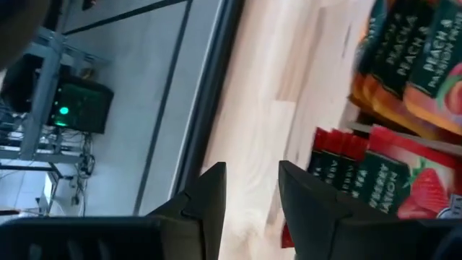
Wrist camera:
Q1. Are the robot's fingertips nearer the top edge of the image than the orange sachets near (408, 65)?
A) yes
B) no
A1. B

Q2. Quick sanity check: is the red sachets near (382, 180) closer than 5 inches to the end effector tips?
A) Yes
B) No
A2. A

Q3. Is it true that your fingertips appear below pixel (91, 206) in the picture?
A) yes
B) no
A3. B

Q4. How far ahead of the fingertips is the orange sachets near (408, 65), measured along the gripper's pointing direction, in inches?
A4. 0.5 inches

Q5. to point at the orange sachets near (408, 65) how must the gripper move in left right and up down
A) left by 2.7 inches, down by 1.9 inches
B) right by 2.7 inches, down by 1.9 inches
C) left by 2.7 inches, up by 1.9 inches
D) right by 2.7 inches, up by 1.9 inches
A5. D

